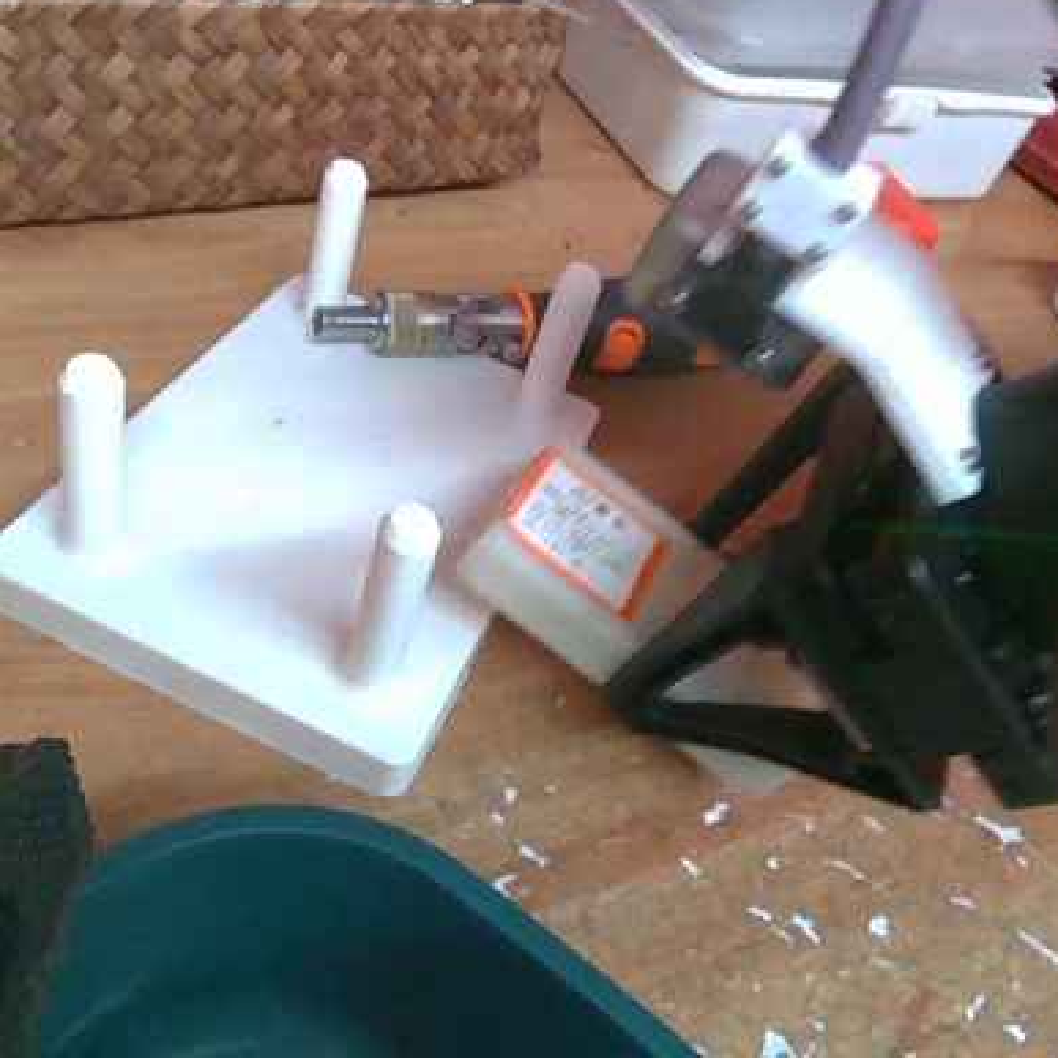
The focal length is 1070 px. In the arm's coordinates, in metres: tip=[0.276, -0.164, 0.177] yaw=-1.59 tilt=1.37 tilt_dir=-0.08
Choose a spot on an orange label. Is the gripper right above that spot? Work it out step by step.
Orange label: at (561, 512)
Spot straight below the gripper: below the image
Gap right in the image ≈ 0.021 m
Gap up in the image ≈ 0.146 m
Image right, in the arm's axes = (cos(yaw), sin(yaw)) = (cos(-1.59), sin(-1.59)) = (-0.019, -1.000)
Image up, in the arm's axes = (-sin(yaw), cos(yaw)) = (1.000, -0.019)
Move = gap right * image right + gap up * image up = 0.021 * (-0.019, -1.000) + 0.146 * (1.000, -0.019) = (0.146, -0.024) m
Goal = tip + move = (0.276, -0.164) + (0.146, -0.024) = (0.422, -0.188) m
Distance to move = sqrt(0.146^2 + (-0.024)^2) = 0.148 m
Lined up (within 0.02 m)? 0.148 >= 0.02, so no
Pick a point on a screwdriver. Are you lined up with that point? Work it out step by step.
Screwdriver: at (405, 321)
Spot straight below the gripper: below the image
Gap right in the image ≈ -0.030 m
Gap up in the image ≈ 0.240 m
Image right, in the arm's axes = (cos(yaw), sin(yaw)) = (cos(-1.59), sin(-1.59)) = (-0.019, -1.000)
Image up, in the arm's axes = (-sin(yaw), cos(yaw)) = (1.000, -0.019)
Move = gap right * image right + gap up * image up = -0.030 * (-0.019, -1.000) + 0.240 * (1.000, -0.019) = (0.241, 0.025) m
Goal = tip + move = (0.276, -0.164) + (0.241, 0.025) = (0.517, -0.139) m
Distance to move = sqrt(0.241^2 + 0.025^2) = 0.242 m
Lined up (within 0.02 m)? 0.242 >= 0.02, so no
